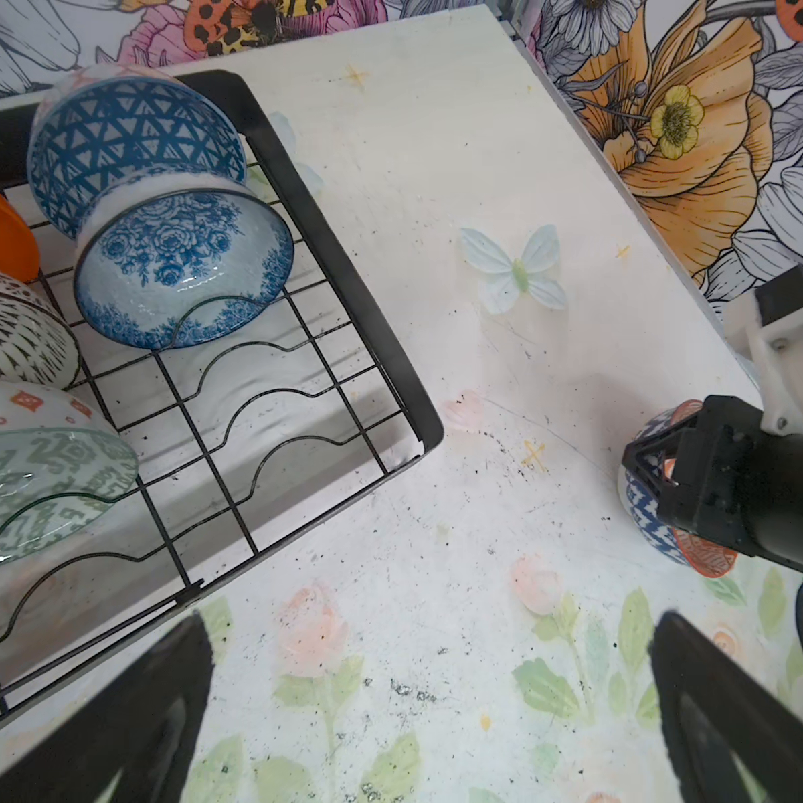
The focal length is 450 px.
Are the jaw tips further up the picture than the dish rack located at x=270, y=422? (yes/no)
No.
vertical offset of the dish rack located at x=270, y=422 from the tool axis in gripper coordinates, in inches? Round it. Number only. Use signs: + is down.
+3
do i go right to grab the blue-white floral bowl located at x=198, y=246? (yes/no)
No.
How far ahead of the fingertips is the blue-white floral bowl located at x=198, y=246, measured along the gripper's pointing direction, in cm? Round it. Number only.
25
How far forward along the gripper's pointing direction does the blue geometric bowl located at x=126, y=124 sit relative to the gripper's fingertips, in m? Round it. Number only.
0.21
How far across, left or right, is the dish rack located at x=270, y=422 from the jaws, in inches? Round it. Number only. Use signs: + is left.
+4
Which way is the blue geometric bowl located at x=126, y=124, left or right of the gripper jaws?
left
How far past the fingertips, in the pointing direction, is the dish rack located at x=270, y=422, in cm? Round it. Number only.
21
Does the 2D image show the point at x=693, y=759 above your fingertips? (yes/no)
No.
